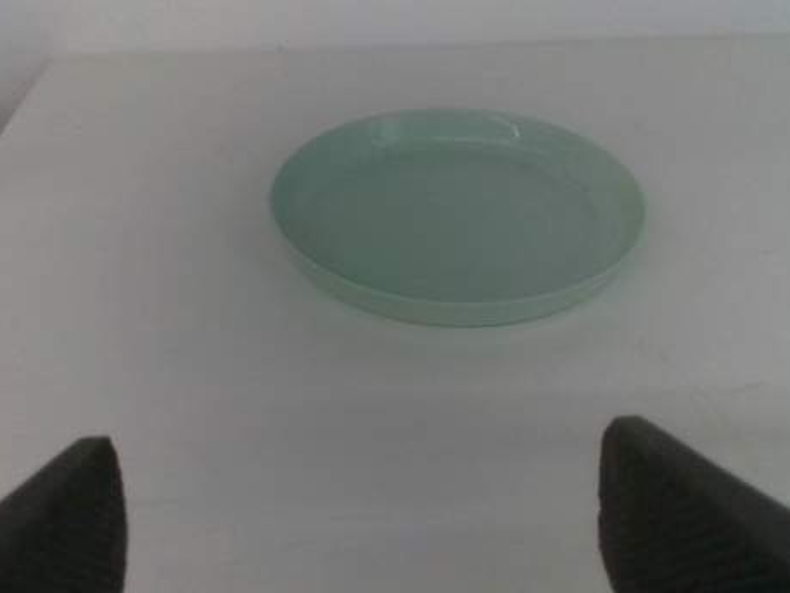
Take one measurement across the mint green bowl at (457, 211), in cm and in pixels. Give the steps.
Physical size ~ 18.3 cm
Edge pixels: (275, 217), (643, 217)
Apparent size = 643 - 275 = 368 px
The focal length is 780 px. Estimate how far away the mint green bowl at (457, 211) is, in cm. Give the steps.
Distance = focal length * physical size / apparent size = 780 * 18.3 / 368 = 38.8 cm
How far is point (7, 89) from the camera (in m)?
0.617
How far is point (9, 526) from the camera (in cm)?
8.9
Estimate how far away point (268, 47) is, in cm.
60.2
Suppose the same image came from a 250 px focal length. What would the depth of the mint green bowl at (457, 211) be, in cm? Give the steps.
Distance = focal length * physical size / apparent size = 250 * 18.3 / 368 = 12.4 cm
